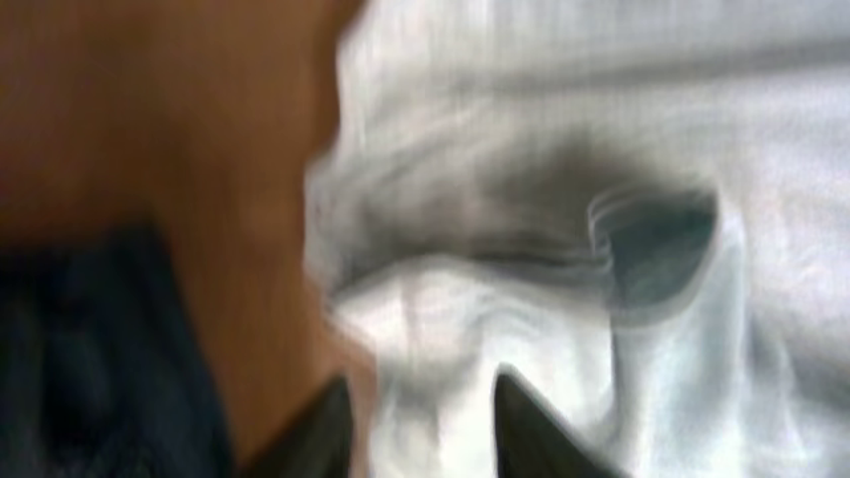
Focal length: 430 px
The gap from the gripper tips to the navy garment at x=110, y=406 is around 119 mm.
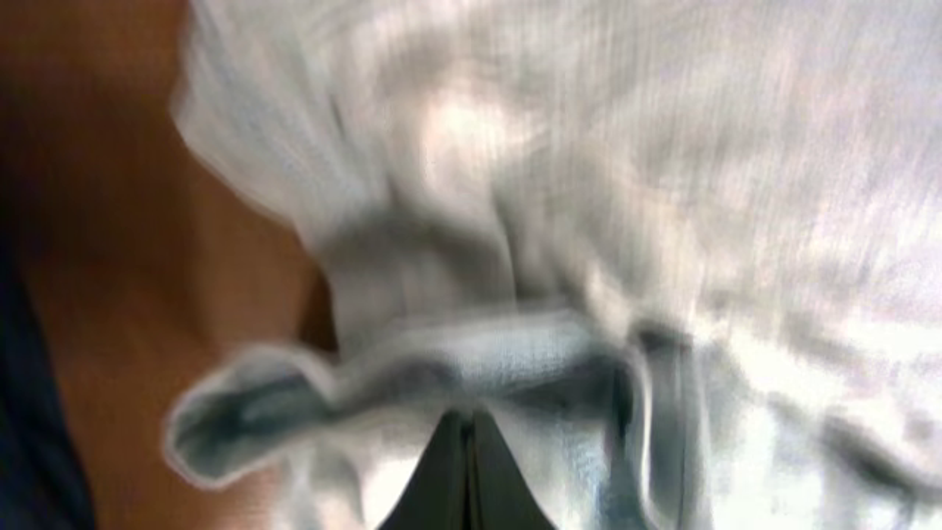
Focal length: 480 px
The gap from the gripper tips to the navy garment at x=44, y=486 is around 134 mm.
